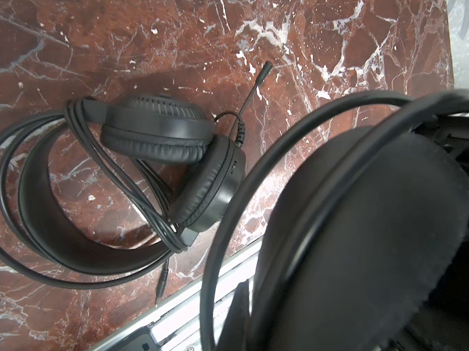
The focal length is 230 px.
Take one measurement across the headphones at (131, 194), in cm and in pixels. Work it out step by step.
Actual span ≈ 16.3 cm
Endpoints: (114, 104), (147, 271)
Apparent span = √((147 - 114)² + (271 - 104)²) = 170 px
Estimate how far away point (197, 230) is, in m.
0.242
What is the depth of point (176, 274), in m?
0.306
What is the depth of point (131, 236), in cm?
27.8
